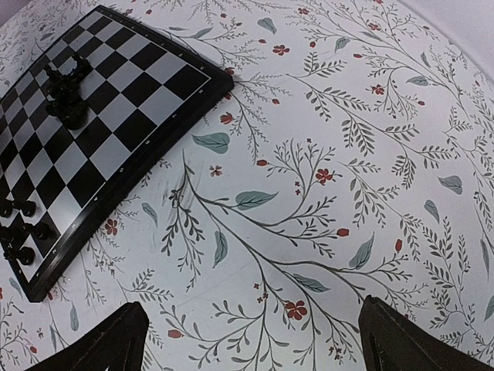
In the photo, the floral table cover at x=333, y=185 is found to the right of the gripper.
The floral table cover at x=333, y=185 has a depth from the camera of 0.203 meters.
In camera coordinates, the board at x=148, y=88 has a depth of 0.223 meters.
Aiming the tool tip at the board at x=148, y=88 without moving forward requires 0.093 meters left and 0.073 meters up.
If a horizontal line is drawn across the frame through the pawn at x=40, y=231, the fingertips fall below it.
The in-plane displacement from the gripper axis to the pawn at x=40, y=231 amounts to 0.185 meters left and 0.028 meters down.
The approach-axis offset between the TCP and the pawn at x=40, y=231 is 0.084 meters.
